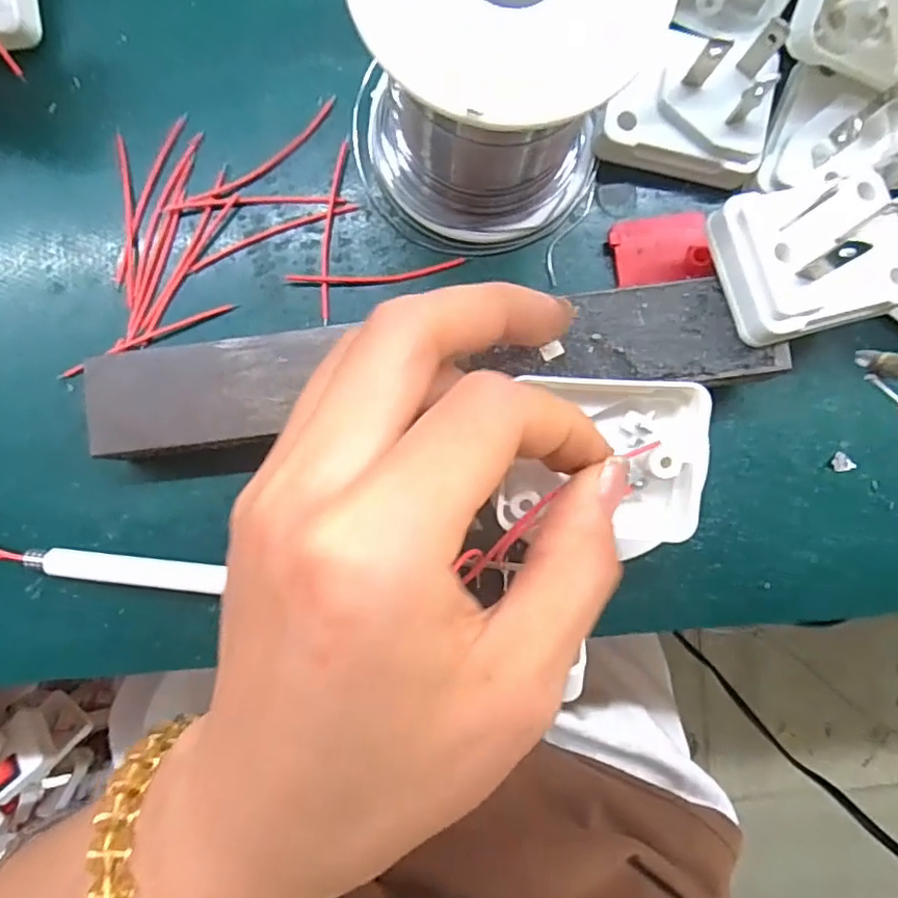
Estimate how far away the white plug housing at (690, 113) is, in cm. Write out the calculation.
Opposite edges: (607, 104), (772, 104)
Physical size ≈ 4.7 cm
Size in pixels = 772 - 607 = 165 px
Focal length ≈ 620 px
Depth = focal length × physical size / size in pixels = 620 × 4.7 / 165 = 17.7 cm
